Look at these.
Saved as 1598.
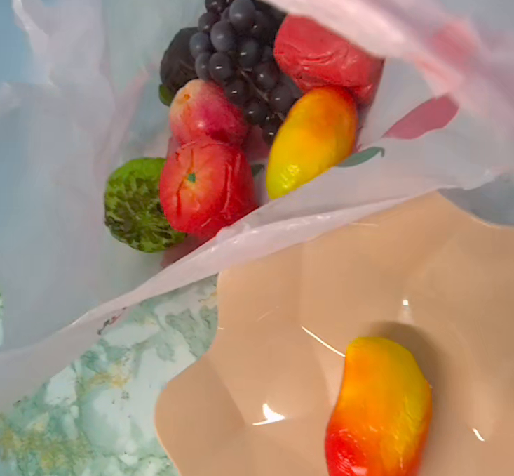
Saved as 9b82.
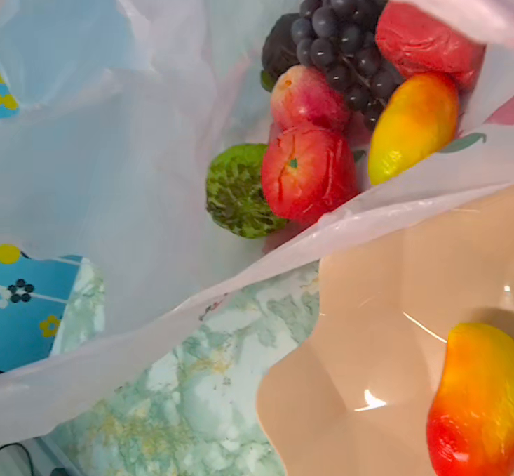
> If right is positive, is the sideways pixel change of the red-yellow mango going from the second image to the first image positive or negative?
negative
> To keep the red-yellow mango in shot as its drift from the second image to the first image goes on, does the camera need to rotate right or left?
left
